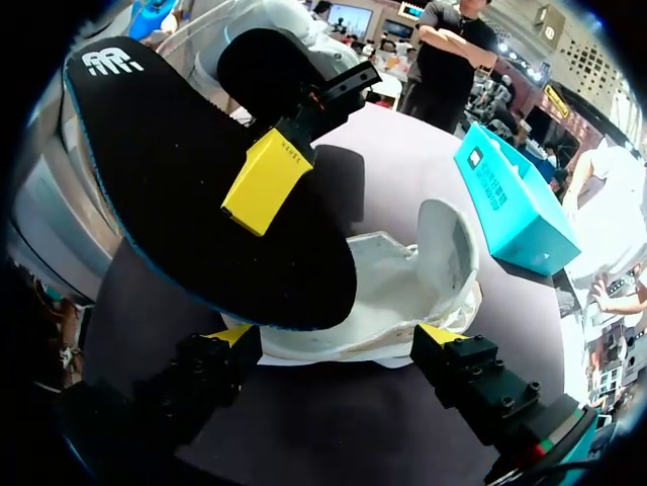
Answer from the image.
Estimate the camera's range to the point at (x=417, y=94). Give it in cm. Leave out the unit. 91.6
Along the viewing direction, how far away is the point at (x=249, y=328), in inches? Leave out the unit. 3.7
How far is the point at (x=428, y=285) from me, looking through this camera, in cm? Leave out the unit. 16.2
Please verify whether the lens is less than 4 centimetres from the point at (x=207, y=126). nope
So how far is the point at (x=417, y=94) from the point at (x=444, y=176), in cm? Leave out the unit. 86.3
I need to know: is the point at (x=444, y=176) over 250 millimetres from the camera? yep
